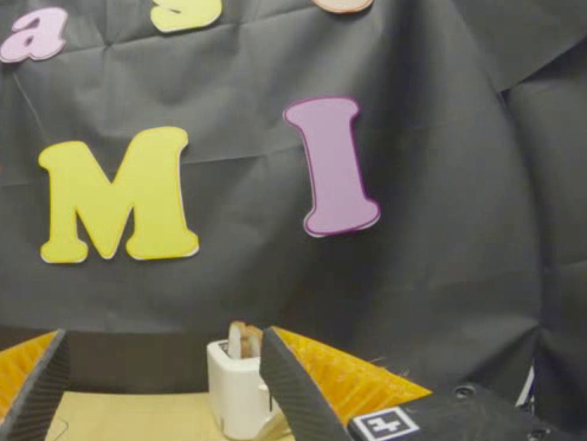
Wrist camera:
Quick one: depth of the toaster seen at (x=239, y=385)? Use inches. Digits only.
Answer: 18.8
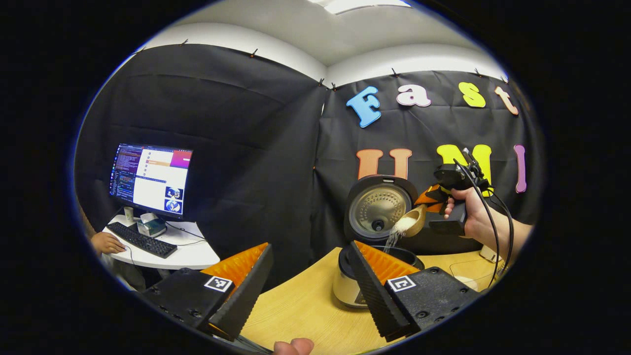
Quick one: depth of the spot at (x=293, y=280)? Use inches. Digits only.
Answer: 15.5
